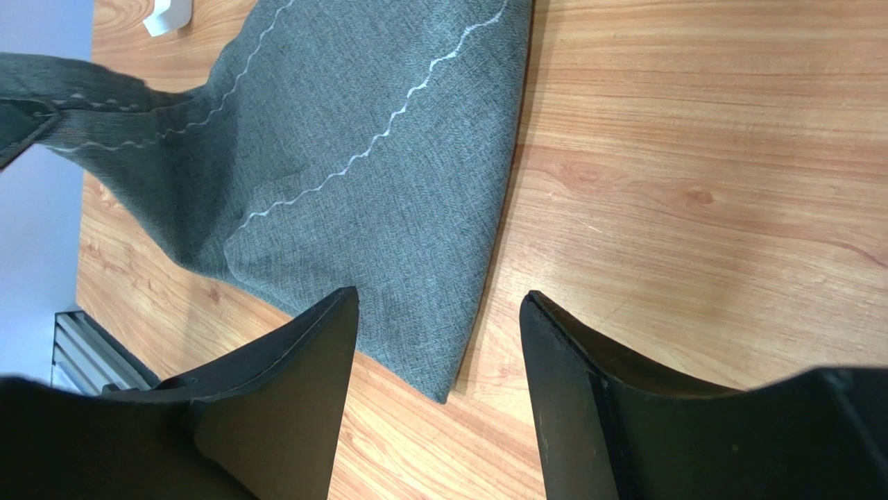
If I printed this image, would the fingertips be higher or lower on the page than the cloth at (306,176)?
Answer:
lower
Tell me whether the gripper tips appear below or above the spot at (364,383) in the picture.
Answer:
above
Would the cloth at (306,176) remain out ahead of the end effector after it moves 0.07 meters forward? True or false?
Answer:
true
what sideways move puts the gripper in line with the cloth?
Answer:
left 0.091 meters
